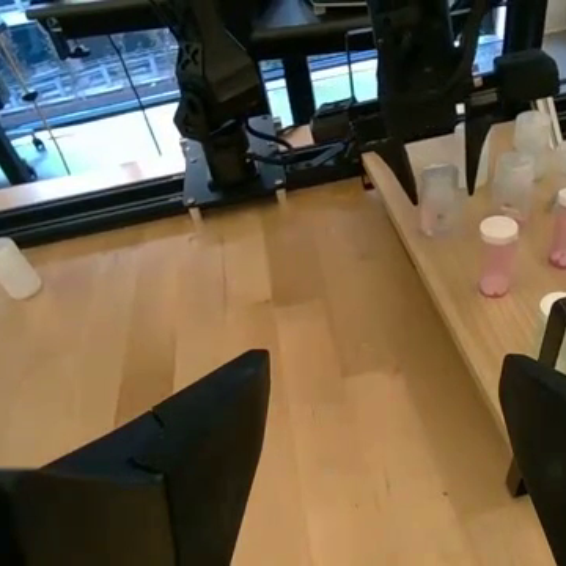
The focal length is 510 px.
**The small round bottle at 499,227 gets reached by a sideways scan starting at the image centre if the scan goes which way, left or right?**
Right

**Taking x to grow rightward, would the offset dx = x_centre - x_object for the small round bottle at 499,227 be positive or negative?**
Negative

